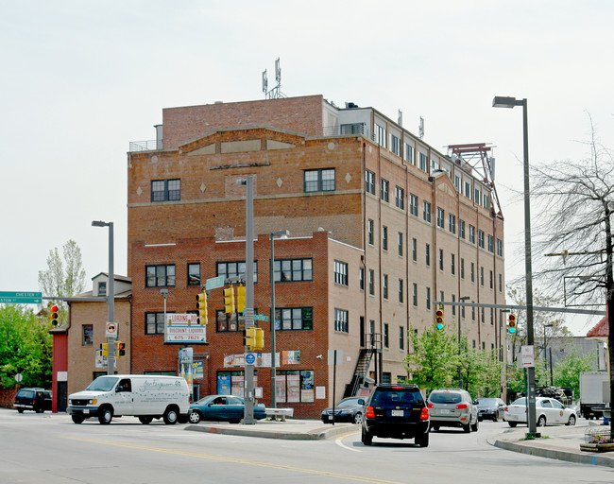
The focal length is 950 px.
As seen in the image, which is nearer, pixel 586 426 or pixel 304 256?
pixel 586 426

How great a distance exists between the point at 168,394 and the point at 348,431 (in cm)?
910

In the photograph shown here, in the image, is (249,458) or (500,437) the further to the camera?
(500,437)

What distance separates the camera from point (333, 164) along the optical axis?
67125 millimetres

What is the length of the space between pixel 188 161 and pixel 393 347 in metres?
20.6

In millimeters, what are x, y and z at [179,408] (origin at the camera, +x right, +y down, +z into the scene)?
(-5439, 7085, 40188)

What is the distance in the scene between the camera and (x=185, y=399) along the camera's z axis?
1598 inches

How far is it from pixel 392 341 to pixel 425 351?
3713 millimetres

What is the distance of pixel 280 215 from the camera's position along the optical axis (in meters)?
67.9

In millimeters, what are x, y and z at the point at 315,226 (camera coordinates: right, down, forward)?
(632, -1098, 66625)

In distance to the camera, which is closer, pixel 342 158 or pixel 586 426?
pixel 586 426

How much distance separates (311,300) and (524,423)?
17.8 metres

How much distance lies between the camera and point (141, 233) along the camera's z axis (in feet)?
235

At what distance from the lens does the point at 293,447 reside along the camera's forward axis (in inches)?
956

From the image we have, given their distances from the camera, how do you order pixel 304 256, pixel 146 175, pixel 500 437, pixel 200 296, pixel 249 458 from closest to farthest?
pixel 249 458
pixel 500 437
pixel 200 296
pixel 304 256
pixel 146 175

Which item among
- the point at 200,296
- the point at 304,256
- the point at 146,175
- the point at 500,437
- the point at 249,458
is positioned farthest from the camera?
the point at 146,175

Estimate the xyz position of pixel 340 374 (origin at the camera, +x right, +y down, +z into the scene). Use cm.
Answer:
(215, 851, 6066)

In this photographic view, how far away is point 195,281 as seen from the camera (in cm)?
6262

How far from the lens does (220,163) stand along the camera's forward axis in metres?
69.8

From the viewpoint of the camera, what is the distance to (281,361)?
199ft

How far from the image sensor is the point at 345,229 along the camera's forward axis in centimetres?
6588

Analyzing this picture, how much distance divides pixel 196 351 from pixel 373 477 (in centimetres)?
4717

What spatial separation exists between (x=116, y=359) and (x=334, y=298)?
15.4 m
